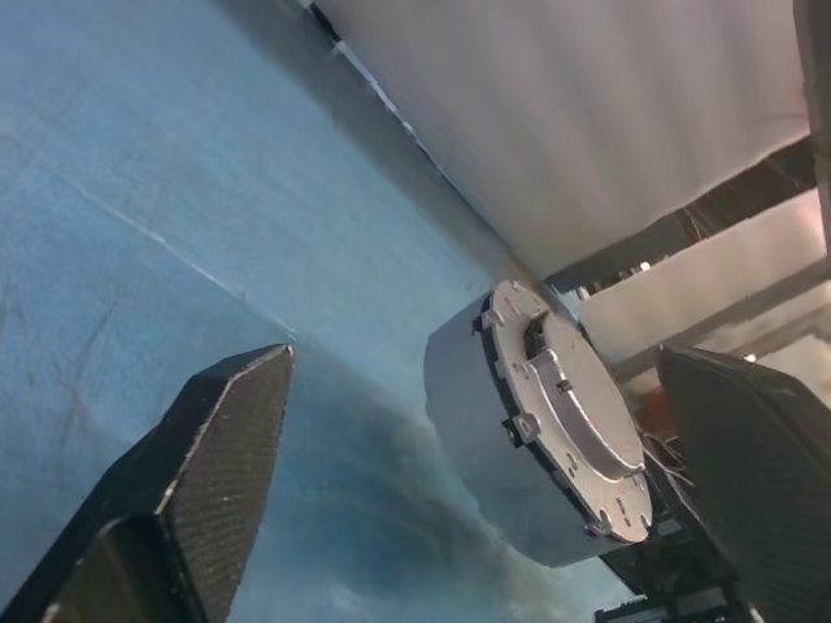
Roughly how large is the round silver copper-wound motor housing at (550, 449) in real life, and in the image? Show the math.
Real size ≈ 9.1 cm
Edge pixels: (465, 309), (610, 549)
Size in the image = √((610 - 465)² + (549 - 309)²) = 280 px
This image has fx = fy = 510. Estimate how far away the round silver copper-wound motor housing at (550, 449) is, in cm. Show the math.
Distance = focal length · real size / size in the image = 510 · 9.1 / 280 = 16.6 cm
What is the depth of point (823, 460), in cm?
6.4
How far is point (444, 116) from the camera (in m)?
0.631
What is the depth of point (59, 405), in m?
0.127
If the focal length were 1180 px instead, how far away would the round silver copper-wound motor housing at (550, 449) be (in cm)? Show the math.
Distance = focal length · real size / size in the image = 1180 · 9.1 / 280 = 38.4 cm
